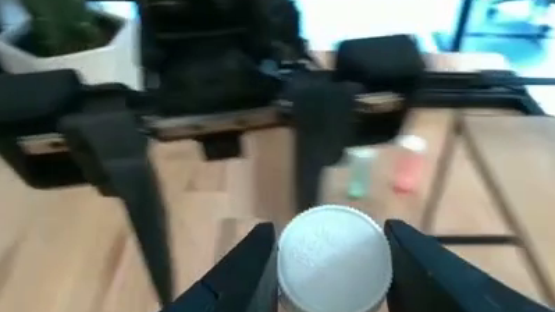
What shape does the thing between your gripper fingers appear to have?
Round, like a ball or dome

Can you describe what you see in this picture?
My dark gripper fingers are around a round white object, with blurry black robotic parts, a plant in a white pot and two small green and red items on a wooden surface behind it.

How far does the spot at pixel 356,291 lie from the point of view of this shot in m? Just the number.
0.089

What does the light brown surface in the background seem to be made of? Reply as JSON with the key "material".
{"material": "wood"}

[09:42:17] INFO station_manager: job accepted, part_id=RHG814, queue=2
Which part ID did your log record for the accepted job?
The log recorded part ID RHG814.

